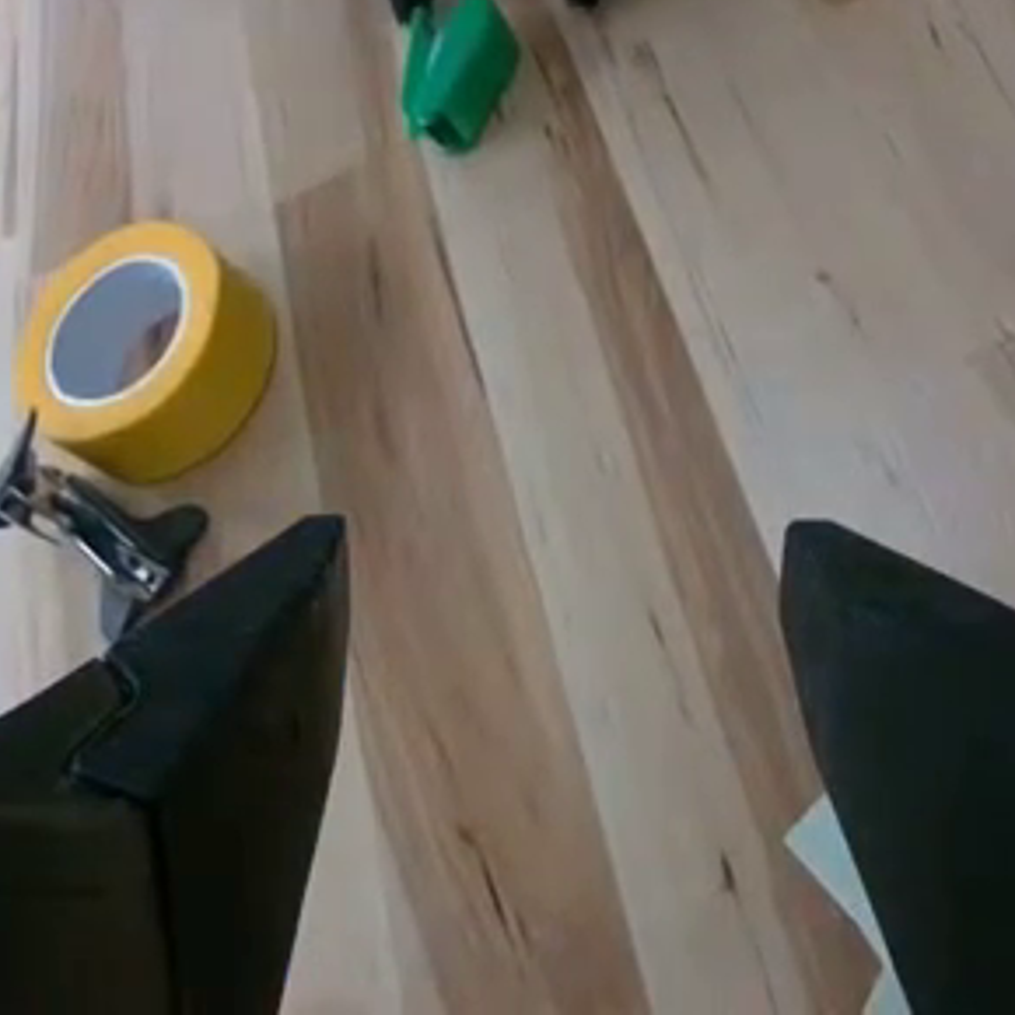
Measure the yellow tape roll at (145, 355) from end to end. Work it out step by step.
Real size ≈ 5.7 cm
Endpoints: (78, 453), (212, 252)
Apparent size = sqrt((212 - 78)^2 + (453 - 252)^2) = 242 px
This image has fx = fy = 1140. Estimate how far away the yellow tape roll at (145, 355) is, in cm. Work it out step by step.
Depth = focal length * real size / apparent size = 1140 * 5.7 / 242 = 26.9 cm
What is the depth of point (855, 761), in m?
0.09
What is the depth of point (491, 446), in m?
0.25
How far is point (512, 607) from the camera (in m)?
0.23
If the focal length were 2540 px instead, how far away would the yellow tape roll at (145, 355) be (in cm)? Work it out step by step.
Depth = focal length * real size / apparent size = 2540 * 5.7 / 242 = 59.8 cm
